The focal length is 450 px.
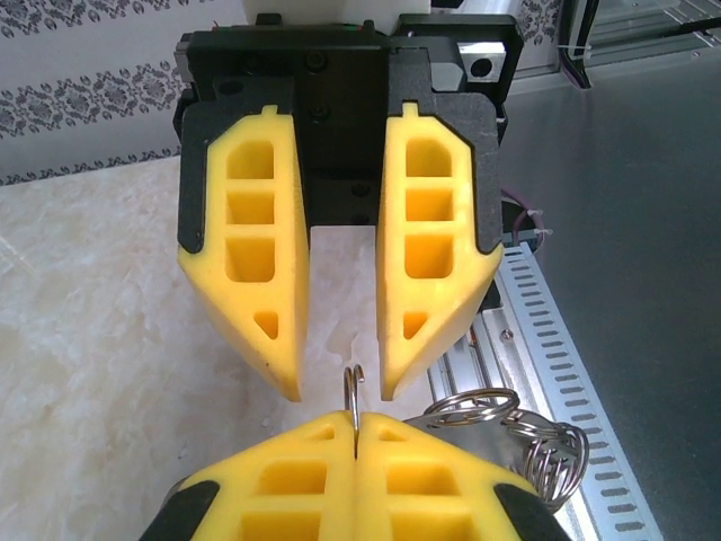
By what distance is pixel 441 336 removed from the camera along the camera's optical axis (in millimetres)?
97

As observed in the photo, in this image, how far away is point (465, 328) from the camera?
0.11 m

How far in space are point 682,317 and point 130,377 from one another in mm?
510

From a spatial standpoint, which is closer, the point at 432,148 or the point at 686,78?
the point at 432,148

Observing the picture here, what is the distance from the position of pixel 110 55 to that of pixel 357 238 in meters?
0.44

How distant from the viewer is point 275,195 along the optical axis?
10.0 cm

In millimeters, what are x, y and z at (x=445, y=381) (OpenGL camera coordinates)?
(80, -92, -382)

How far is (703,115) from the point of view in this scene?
54.5 cm

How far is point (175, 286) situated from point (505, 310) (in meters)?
0.35

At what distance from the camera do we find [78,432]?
39.6 centimetres

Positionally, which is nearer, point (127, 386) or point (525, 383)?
point (525, 383)

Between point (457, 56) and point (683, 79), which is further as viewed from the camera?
point (683, 79)

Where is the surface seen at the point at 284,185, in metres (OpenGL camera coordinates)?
(-0.016, 0.020, -0.101)

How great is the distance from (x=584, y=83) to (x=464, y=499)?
69.8cm

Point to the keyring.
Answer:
(355, 399)

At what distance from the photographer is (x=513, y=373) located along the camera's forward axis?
1.227 ft

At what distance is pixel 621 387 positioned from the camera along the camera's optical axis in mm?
354

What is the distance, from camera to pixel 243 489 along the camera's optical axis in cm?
6.3
